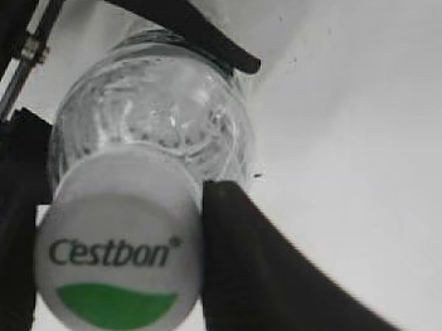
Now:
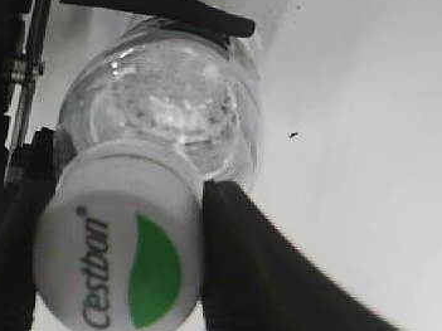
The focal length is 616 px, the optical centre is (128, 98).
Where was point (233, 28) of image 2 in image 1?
[240, 61]
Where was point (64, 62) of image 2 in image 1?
[57, 49]
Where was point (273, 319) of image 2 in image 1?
on the gripper
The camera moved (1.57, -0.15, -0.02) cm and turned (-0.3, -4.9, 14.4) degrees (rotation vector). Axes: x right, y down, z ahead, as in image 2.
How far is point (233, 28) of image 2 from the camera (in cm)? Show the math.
Match in image 1: (240, 61)
Lens distortion: small
Corrected for the turn = (240, 61) rotated by (0.3, 4.9, -14.4) degrees = (281, 23)
Shift in x = 281 - 233 = 48 px
Pixels from centre = 281 - 128 = 153 px
Depth = (focal length * move right - pixels from centre * move ahead) / shift = (616 * 1.57 - 153 * (-0.02)) / 48 = (967.12 - (-3.06)) / 48 = 970.18 / 48 = 20.2 cm
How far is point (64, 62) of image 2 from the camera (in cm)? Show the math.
Match in image 1: (57, 49)
Lens distortion: small
Corrected for the turn = (57, 49) rotated by (0.3, 4.9, -14.4) degrees = (99, 59)
Shift in x = 99 - 64 = 35 px
Pixels from centre = 99 - 128 = -29 px
Depth = (focal length * move right - pixels from centre * move ahead) / shift = (616 * 1.57 - (-29) * (-0.02)) / 35 = (967.12 - 0.58) / 35 = 966.54 / 35 = 27.6 cm
